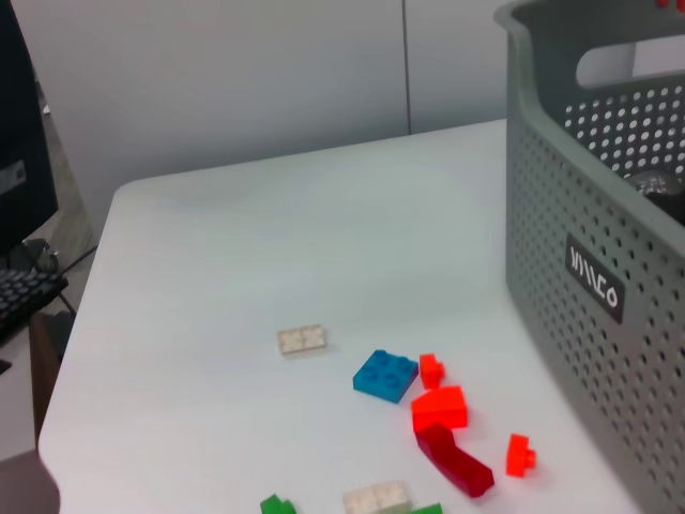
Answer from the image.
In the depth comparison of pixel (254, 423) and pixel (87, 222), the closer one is pixel (254, 423).
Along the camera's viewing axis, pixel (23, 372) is 789 mm out.
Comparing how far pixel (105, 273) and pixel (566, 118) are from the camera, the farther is pixel (105, 273).
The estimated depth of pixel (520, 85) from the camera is 350 mm.
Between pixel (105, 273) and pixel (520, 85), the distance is 389 mm.
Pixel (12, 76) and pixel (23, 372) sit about 359 mm from each other.
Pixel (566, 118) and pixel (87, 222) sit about 2002 mm from each other.
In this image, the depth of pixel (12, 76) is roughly 794 mm.
